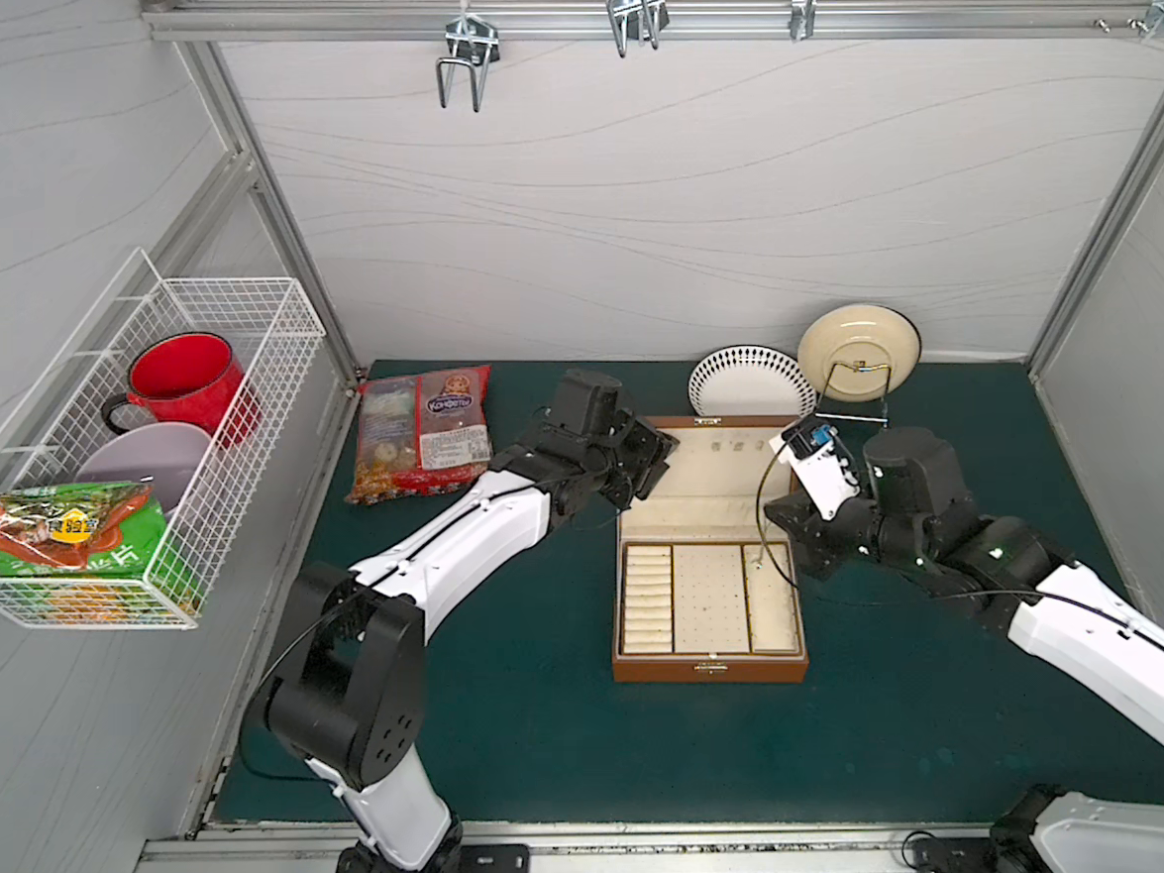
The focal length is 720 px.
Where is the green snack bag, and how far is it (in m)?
(101, 549), 0.545 m
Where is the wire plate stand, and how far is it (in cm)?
(817, 411), 113.6 cm
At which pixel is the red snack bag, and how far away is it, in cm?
(428, 431), 109.4 cm
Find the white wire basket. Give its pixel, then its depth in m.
(118, 494), 0.558 m
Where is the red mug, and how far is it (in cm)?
(185, 377), 66.3 cm
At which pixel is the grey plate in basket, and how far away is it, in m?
(169, 456), 0.652 m
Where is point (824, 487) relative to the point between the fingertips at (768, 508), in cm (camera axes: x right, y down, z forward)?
3.8, -3.1, -9.9
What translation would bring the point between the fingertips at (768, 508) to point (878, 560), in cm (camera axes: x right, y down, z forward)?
8.3, 3.4, -11.5
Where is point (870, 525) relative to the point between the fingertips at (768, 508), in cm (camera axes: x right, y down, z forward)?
7.2, 0.1, -12.8
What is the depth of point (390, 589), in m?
0.488
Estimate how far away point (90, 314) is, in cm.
66.3
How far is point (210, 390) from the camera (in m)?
0.658
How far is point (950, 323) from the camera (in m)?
1.206
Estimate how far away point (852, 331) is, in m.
1.041
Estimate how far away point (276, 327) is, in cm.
72.2
